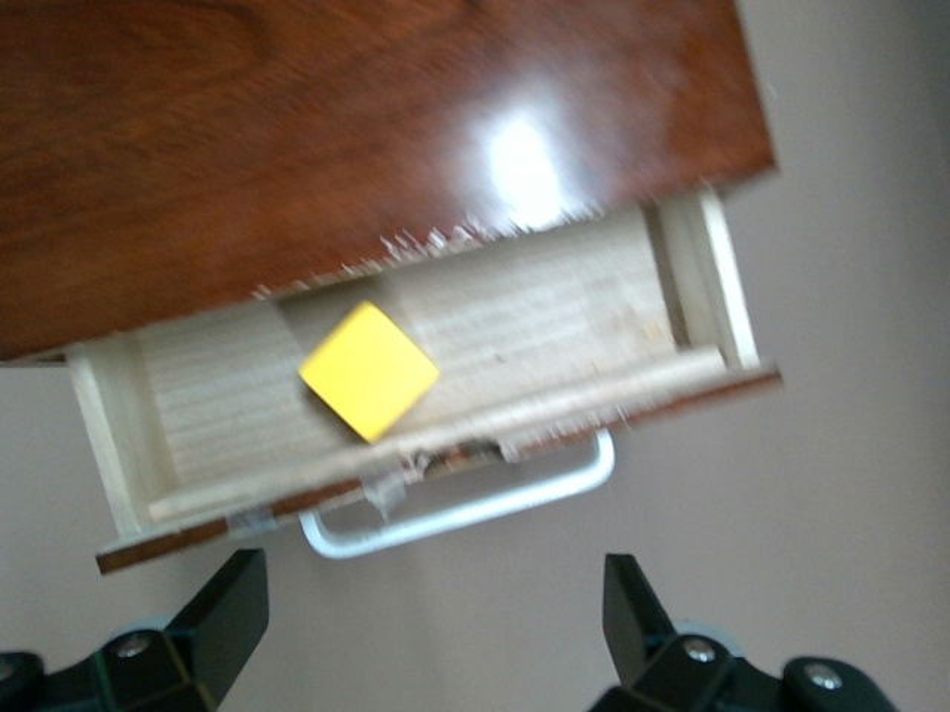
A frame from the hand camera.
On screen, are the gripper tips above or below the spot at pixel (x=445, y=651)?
The gripper tips appear above the spot at pixel (x=445, y=651) in the image.
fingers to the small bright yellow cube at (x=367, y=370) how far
The small bright yellow cube at (x=367, y=370) is 13 centimetres away.
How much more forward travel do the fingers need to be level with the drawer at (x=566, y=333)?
About 18 centimetres, forward only.
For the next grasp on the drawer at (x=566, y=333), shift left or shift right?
Right, no doubt.
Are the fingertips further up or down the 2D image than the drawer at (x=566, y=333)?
In the 2D image, the fingertips appear further down.
